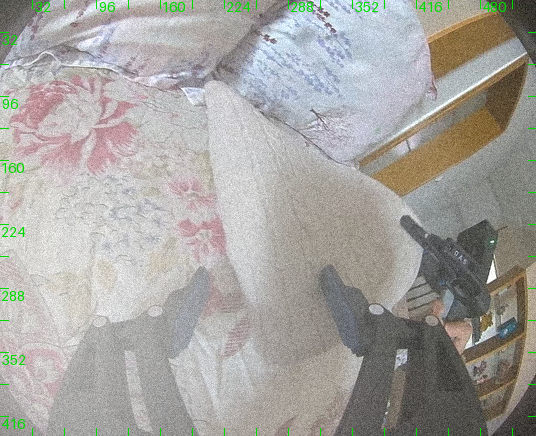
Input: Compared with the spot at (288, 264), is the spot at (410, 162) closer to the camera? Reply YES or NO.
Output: NO
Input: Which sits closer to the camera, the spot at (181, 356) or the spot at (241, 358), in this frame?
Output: spot at (181, 356)
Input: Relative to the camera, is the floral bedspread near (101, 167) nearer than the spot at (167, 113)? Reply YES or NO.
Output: YES
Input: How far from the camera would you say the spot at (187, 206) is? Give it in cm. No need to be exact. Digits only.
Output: 13
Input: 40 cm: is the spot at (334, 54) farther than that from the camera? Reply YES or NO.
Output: NO
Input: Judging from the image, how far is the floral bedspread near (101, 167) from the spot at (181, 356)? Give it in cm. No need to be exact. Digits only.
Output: 12
